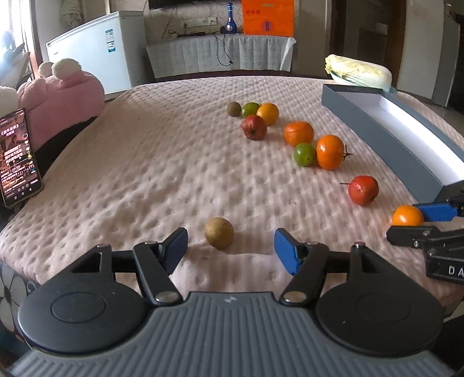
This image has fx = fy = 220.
Point to a pink plush, then give the depth in cm. (64, 99), 28 centimetres
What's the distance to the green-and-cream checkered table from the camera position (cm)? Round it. not found
